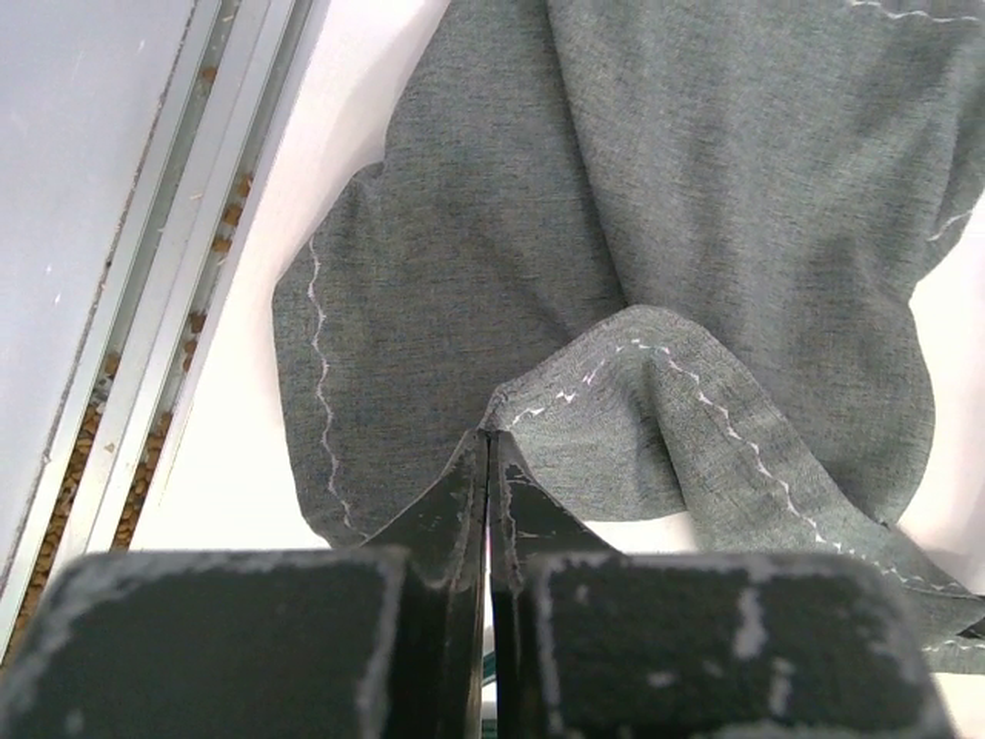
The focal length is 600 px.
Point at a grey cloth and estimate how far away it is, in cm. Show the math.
Location: (750, 168)
Edge pixels: (300, 252), (913, 286)
Apparent span = √((913 − 300)² + (286 − 252)²) = 614 px
True span ≈ 30.5 cm
Depth = focal length × true span ÷ apparent span = 600 × 30.5 ÷ 614 = 29.8 cm
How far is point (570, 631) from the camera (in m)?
0.032
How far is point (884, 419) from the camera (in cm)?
28.6
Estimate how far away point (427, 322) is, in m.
0.276
